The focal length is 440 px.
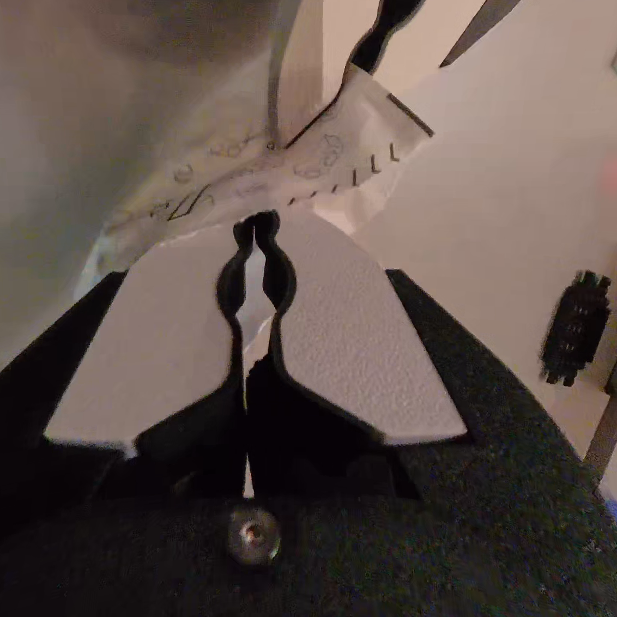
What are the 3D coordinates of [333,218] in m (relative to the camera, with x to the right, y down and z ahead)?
(0.006, -0.026, 0.120)

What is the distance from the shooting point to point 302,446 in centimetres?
7.8

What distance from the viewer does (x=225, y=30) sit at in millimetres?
178

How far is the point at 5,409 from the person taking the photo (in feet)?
0.219

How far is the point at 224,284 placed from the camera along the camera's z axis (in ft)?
0.302

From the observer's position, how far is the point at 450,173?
0.905 feet

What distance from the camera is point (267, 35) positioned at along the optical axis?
189 mm

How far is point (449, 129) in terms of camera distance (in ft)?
0.864

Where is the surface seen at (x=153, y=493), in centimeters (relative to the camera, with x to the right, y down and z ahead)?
(-2.1, 2.3, 6.0)

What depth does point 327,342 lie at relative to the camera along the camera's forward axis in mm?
81

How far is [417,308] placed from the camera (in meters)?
0.090

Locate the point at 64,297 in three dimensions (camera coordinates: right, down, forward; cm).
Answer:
(-10.9, -0.6, 18.5)
